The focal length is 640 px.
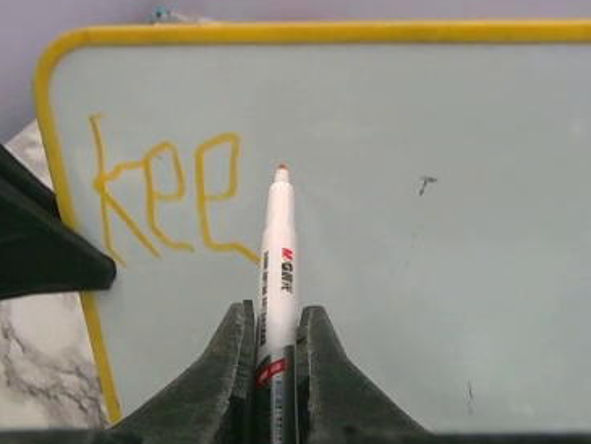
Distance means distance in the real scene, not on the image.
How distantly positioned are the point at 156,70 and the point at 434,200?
102 mm

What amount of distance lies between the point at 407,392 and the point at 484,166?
0.095 metres

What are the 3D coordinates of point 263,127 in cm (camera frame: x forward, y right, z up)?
(21.4, -1.1, 3.2)

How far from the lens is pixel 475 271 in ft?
0.703

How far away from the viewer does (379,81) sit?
0.198 meters

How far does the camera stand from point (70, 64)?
22.0cm

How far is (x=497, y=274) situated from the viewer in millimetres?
213

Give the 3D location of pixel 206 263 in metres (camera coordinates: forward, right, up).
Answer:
(0.241, -0.034, -0.016)

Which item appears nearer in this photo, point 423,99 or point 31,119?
point 423,99

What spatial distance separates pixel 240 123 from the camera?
8.47 inches

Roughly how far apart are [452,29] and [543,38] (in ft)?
0.084

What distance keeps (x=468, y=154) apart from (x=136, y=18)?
66.4 centimetres

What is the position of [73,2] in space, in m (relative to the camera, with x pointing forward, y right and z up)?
(0.692, -0.239, 0.236)

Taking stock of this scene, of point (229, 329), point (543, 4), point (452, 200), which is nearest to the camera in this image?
point (229, 329)

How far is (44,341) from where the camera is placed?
46.5cm

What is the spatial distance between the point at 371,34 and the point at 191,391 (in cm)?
13.5

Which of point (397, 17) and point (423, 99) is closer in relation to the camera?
point (423, 99)

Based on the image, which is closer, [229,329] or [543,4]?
[229,329]

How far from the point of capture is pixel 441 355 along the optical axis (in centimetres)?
23.2

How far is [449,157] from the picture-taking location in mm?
201

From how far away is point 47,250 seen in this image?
238 mm

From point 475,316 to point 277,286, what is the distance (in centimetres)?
9.7

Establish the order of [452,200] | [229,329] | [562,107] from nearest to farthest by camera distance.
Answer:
1. [229,329]
2. [562,107]
3. [452,200]
